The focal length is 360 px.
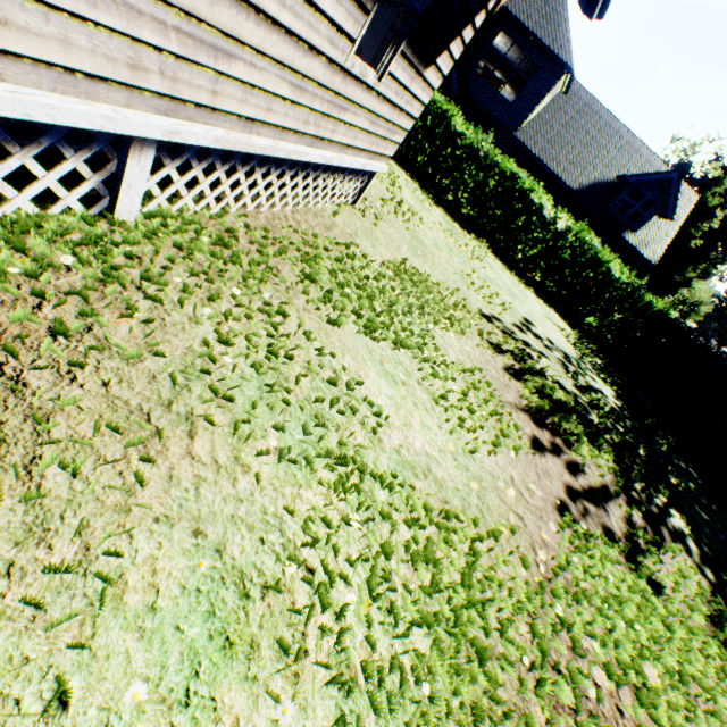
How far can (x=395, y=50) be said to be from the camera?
429cm

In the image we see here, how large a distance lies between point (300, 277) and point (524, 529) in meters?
3.36

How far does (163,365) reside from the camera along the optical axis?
7.61ft

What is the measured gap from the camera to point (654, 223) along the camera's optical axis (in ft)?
67.9

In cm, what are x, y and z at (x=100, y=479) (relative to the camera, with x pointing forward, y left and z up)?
(175, 127, -56)

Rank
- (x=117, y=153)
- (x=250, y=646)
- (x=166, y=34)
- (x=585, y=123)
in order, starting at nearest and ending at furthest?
(x=250, y=646), (x=166, y=34), (x=117, y=153), (x=585, y=123)

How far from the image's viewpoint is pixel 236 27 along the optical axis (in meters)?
2.50

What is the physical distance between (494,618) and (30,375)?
10.5 feet

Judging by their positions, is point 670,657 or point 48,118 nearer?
point 48,118

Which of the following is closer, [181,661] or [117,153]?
[181,661]

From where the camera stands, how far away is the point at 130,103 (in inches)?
91.1

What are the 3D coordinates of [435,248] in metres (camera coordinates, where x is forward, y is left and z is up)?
(8.81, -1.75, 2.80)

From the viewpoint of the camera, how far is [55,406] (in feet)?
6.00

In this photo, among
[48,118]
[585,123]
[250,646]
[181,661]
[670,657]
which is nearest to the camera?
[181,661]

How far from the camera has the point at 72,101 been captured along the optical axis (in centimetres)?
202

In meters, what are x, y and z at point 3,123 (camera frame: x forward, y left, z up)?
(1.95, 1.93, 1.29)

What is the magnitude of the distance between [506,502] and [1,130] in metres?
4.52

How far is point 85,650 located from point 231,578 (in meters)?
0.59

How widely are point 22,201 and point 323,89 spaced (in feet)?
9.41

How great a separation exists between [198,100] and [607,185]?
974 inches

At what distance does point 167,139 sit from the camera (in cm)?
258

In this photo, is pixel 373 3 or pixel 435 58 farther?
pixel 435 58

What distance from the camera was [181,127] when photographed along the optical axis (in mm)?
2619
